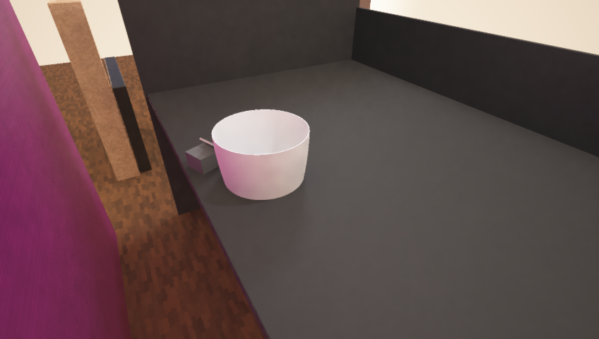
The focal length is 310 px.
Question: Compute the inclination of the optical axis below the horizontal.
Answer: around 35°

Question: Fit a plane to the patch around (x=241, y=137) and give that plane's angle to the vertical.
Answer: around 5°

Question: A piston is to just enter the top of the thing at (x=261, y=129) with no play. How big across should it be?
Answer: around 24.1 cm

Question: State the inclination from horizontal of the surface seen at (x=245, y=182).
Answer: around 84°

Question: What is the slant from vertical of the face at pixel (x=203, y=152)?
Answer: around 90°

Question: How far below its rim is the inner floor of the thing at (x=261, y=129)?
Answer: around 13.7 cm

